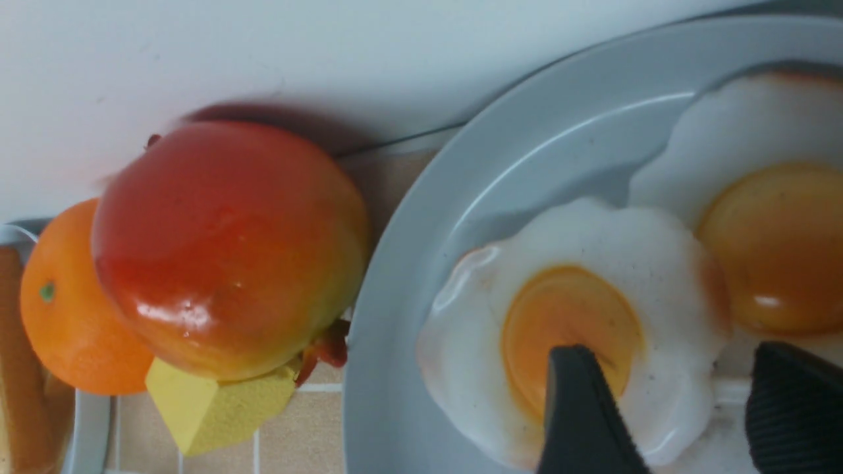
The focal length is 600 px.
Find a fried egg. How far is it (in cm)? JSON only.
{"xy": [601, 280], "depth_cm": 14.8}
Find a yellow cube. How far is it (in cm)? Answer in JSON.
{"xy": [215, 412], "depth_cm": 20.2}
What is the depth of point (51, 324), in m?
0.220
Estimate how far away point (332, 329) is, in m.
0.187
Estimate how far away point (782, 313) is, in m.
0.130
